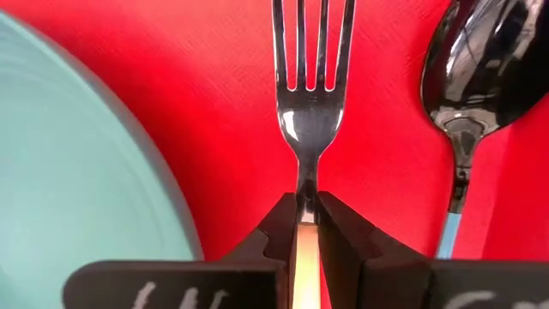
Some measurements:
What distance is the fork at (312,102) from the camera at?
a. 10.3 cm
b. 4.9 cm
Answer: a
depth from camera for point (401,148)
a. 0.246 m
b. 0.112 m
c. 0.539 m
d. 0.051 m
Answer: b
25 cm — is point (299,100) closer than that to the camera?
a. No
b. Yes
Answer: b
